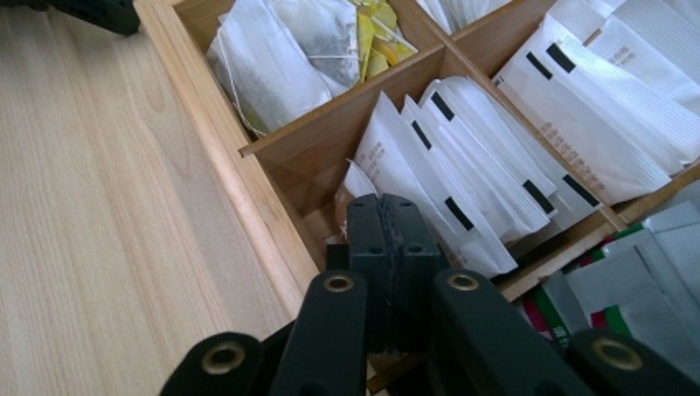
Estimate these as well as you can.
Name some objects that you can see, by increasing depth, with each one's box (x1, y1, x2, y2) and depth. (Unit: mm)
1. white paper packet: [619, 294, 700, 384], 71 mm
2. white paper packet: [642, 201, 700, 305], 72 mm
3. white paper packet: [495, 25, 670, 205], 92 mm
4. white paper packet: [588, 16, 700, 116], 108 mm
5. white paper packet: [355, 94, 515, 277], 115 mm
6. white paper packet: [206, 0, 332, 135], 121 mm
7. white tea bag: [269, 0, 360, 91], 124 mm
8. wooden compartment box: [137, 0, 698, 312], 125 mm

